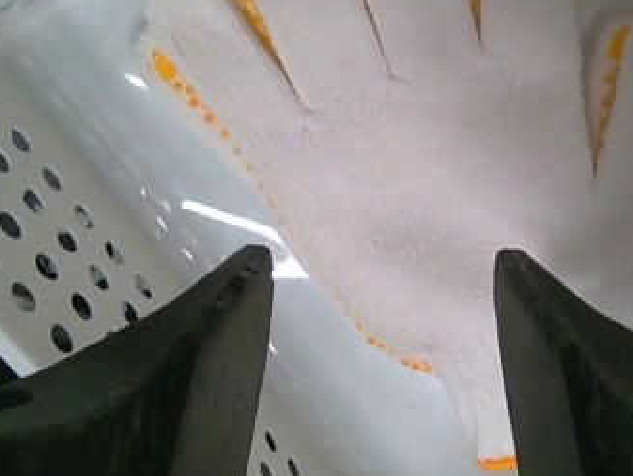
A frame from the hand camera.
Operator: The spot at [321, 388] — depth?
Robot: Around 297 millimeters
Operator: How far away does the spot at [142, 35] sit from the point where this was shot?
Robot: Around 232 millimeters
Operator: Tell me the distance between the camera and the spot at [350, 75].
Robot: Around 229 millimeters
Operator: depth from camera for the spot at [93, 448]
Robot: Around 65 millimeters
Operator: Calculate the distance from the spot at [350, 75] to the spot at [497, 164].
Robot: Around 56 millimeters
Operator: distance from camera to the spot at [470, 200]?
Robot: Around 244 millimeters
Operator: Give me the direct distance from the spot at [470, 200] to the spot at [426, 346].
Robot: Around 58 millimeters
